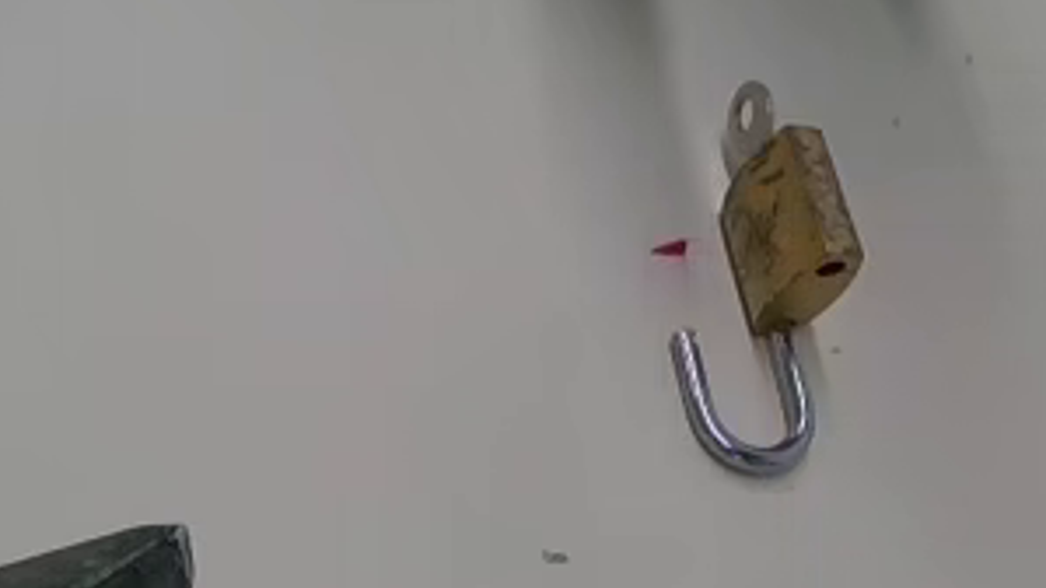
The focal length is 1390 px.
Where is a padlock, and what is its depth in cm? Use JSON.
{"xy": [788, 225], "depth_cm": 20.7}
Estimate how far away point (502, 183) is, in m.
0.218
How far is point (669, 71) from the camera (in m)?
0.237
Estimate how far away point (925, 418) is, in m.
0.216
